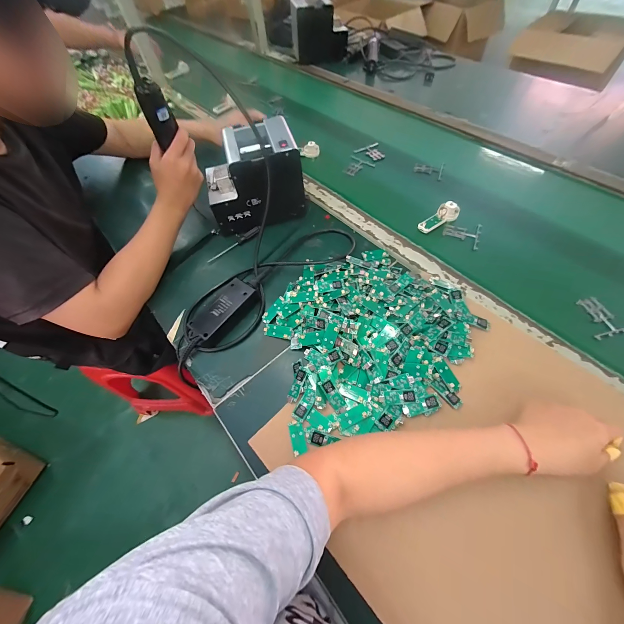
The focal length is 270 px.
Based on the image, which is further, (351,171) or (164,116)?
(351,171)

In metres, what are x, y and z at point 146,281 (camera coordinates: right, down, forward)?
(-0.297, -0.054, 0.488)

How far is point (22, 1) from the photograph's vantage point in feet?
1.102

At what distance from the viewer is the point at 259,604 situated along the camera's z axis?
0.177m

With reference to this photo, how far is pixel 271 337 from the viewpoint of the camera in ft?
1.449

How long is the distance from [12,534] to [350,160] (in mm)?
1555

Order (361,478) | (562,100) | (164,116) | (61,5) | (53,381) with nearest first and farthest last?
(361,478) → (61,5) → (164,116) → (562,100) → (53,381)

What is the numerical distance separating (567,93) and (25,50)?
1.189 metres

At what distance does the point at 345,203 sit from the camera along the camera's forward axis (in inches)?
23.29

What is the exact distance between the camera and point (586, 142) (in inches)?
26.41

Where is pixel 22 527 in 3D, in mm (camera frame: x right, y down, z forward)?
(-961, 714, 904)

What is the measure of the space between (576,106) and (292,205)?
878mm

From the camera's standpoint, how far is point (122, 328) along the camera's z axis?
470 millimetres

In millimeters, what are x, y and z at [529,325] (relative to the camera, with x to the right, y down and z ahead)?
(335, 21, 419)

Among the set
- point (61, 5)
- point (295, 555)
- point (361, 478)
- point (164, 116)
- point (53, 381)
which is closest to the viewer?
point (295, 555)

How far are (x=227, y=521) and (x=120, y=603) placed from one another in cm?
7.0

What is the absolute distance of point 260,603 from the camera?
178 millimetres

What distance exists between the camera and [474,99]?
83.9cm

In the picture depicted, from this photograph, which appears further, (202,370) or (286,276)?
(286,276)

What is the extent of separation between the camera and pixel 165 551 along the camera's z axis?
0.549 ft

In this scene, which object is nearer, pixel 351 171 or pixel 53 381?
pixel 351 171

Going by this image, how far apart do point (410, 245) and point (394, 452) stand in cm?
37.1

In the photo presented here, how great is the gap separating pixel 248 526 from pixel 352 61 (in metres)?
1.325
